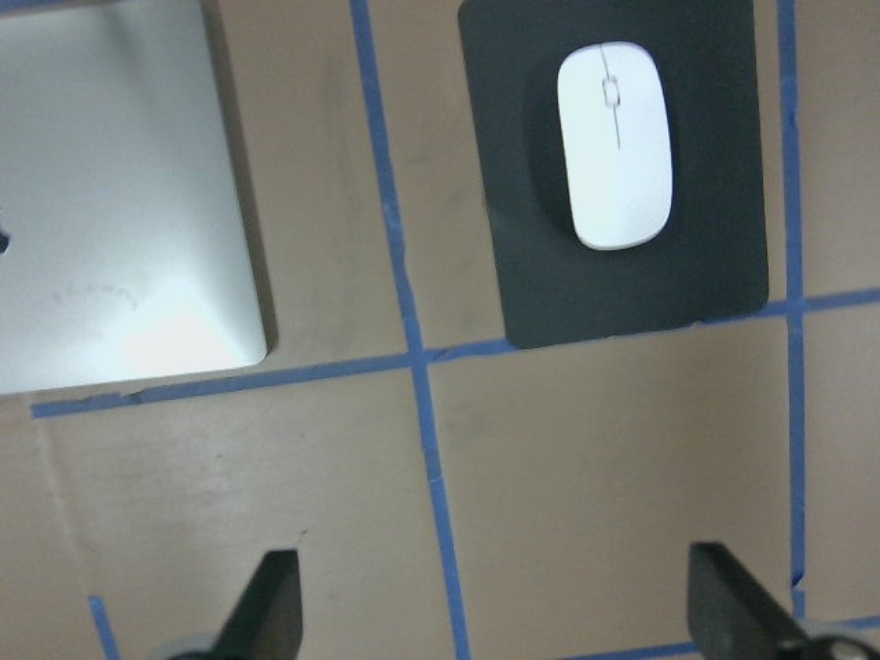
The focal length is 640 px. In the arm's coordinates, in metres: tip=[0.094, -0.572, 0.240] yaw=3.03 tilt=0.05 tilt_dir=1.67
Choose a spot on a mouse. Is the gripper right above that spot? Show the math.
Mouse: pixel (609, 90)
Going straight down, the gripper lands at: (460, 365)
Error right in the image ≈ 0.082 m
Error up in the image ≈ 0.156 m
Image right, in the arm's axes = (cos(yaw), sin(yaw)) = (cos(3.03), sin(3.03)) = (-0.994, 0.111)
Image up, in the arm's axes = (-sin(yaw), cos(yaw)) = (-0.111, -0.994)
Move = error right × image right + error up × image up = 0.082 × (-0.994, 0.111) + 0.156 × (-0.111, -0.994) = (-0.099, -0.146) m
New position = tip + move = (0.094, -0.572) + (-0.099, -0.146) = (-0.005, -0.718) m
Distance to move = √((-0.099)² + (-0.146)²) = 0.176 m
Lined up (within 0.02 m)? 0.176 ≥ 0.02, so no
